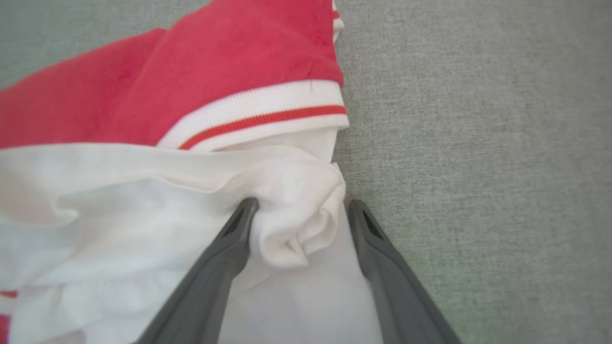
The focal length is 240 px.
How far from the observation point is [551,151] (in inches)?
4.00

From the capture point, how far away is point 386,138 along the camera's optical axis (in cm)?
10.7

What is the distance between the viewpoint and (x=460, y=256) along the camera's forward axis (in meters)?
0.09

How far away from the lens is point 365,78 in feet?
0.38

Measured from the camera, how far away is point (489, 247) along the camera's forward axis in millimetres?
94

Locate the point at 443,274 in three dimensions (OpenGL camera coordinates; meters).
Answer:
(0.056, -0.041, -0.094)

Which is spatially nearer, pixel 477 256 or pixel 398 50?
pixel 477 256

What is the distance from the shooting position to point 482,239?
95 mm

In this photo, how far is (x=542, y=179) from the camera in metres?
0.10

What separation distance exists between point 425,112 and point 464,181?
3.5 centimetres

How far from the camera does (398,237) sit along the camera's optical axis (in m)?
0.10

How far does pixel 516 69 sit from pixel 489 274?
98mm

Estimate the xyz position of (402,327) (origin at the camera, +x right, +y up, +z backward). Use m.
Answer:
(0.026, -0.041, -0.061)

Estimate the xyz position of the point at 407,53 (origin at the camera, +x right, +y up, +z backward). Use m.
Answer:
(0.051, 0.059, -0.116)

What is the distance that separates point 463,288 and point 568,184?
2.63 inches

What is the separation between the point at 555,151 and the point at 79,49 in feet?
0.86

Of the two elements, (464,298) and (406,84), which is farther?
(406,84)

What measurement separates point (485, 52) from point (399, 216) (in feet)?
0.31

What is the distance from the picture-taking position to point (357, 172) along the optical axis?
10.4 cm

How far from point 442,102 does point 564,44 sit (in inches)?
3.10

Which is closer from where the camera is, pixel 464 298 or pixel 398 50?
pixel 464 298
